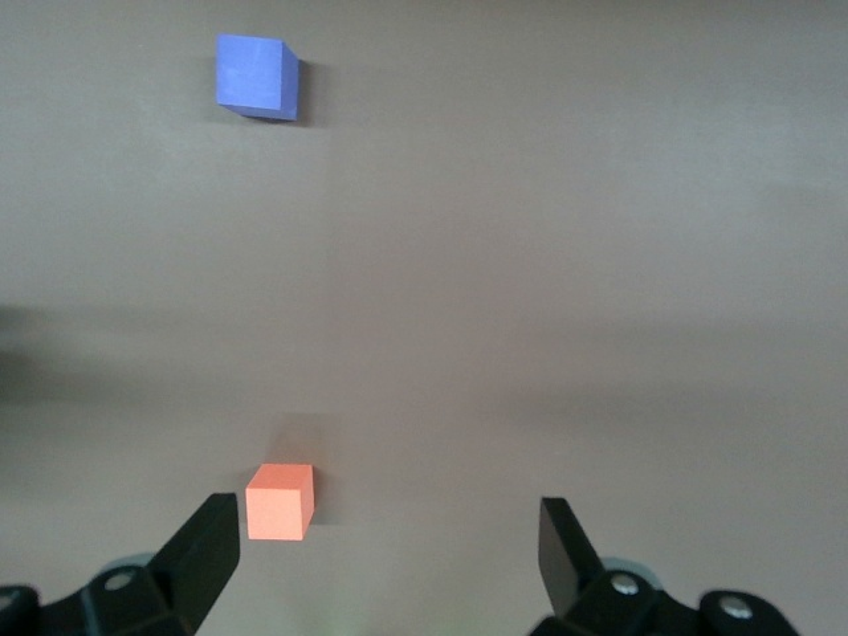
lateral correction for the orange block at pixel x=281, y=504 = left
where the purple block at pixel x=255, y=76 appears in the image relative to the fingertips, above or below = above
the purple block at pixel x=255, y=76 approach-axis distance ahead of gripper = 33.2 cm
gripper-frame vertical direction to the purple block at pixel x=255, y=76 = up
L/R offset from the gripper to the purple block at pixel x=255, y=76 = left: 14.3 cm
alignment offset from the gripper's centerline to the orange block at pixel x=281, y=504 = left: 14.6 cm, down: 18.8 cm
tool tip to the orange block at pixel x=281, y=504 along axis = 38.1 cm
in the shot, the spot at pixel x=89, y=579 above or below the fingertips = below
